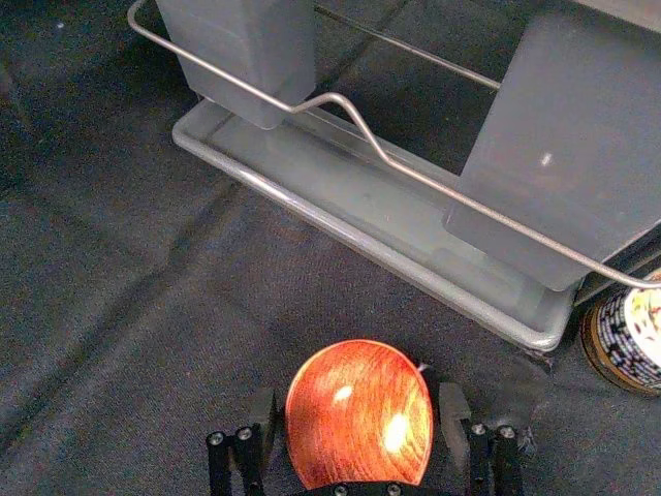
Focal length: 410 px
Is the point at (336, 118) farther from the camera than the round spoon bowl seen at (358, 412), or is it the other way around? the point at (336, 118)
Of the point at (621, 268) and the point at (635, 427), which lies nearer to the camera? the point at (621, 268)
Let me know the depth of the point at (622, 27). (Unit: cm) about 8.5 cm
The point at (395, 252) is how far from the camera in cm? about 20.5 cm
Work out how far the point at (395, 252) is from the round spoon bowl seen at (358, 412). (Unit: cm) about 7.8 cm
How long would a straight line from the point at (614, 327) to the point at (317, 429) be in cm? about 13.5 cm
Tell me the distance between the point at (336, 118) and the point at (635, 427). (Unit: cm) about 22.2 cm
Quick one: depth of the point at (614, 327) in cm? about 17.3 cm
